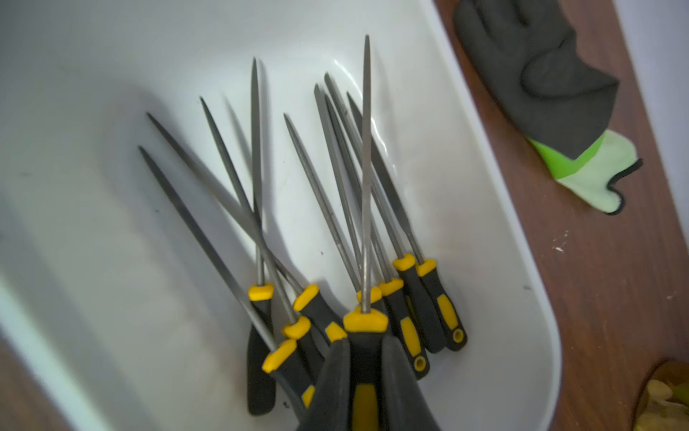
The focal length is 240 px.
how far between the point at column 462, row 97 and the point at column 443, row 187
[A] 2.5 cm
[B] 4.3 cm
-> [B]
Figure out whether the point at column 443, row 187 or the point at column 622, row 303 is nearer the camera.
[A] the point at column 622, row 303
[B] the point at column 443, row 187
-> [B]
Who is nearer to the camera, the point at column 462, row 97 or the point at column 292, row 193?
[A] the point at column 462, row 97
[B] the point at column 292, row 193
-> [A]
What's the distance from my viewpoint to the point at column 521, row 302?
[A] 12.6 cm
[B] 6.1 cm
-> [A]
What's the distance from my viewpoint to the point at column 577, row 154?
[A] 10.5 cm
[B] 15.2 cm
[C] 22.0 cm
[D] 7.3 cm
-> [C]
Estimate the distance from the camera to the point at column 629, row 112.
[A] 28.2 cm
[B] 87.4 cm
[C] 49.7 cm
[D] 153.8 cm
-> [A]
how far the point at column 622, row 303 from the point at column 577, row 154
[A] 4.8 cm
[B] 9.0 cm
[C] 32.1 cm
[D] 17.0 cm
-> [D]
